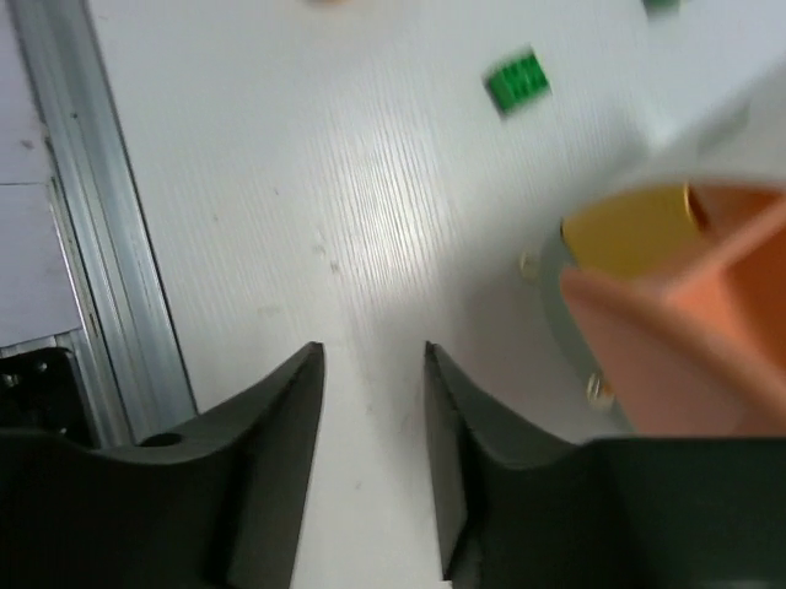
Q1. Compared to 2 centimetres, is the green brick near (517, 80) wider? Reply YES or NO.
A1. YES.

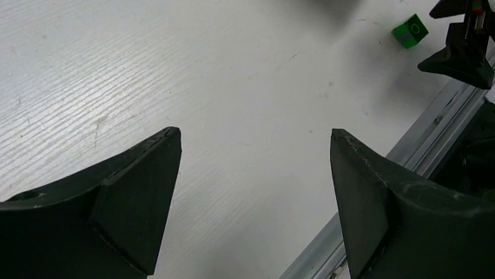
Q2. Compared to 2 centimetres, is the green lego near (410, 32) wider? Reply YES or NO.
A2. YES.

